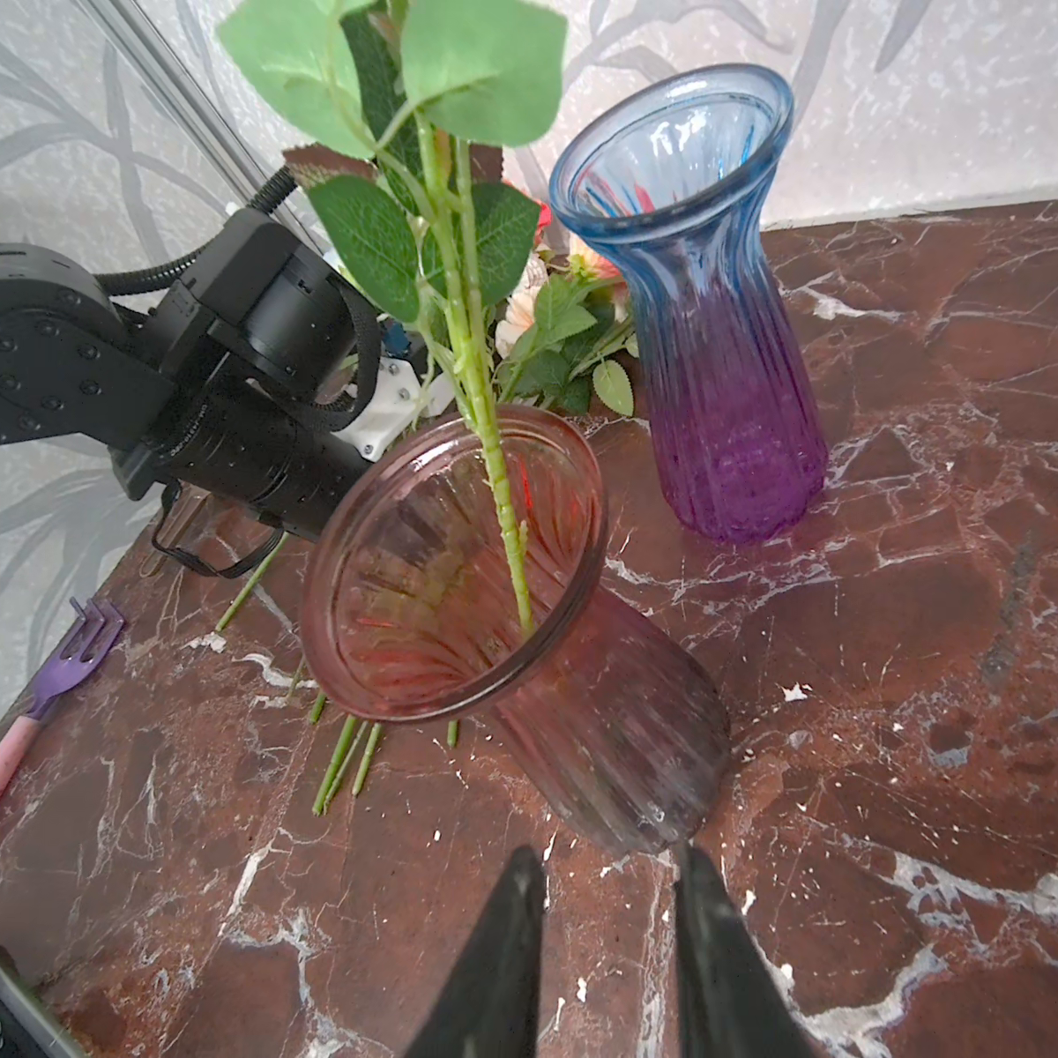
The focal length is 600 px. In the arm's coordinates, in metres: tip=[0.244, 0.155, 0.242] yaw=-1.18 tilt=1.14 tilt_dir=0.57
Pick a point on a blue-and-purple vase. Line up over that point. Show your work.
Blue-and-purple vase: at (726, 394)
Going straight down, the gripper lands at: (779, 955)
Offset right in the image ~ 0.029 m, ignoring height (the point only appears left of the landing spot because of the viewpoint)
Offset up in the image ~ 0.212 m
Image right, in the arm's axes = (cos(yaw), sin(yaw)) = (cos(-1.18), sin(-1.18)) = (0.381, -0.925)
Image up, in the arm's axes = (-sin(yaw), cos(yaw)) = (0.925, 0.381)
Move = offset right * image right + offset up * image up = 0.029 * (0.381, -0.925) + 0.212 * (0.925, 0.381) = (0.207, 0.054) m
Goal = tip + move = (0.244, 0.155) + (0.207, 0.054) = (0.451, 0.209) m
Length of the move = sqrt(0.207**2 + 0.054**2) = 0.214 m
Lined up before moving (within 0.02 m)? 0.214 >= 0.02, so no
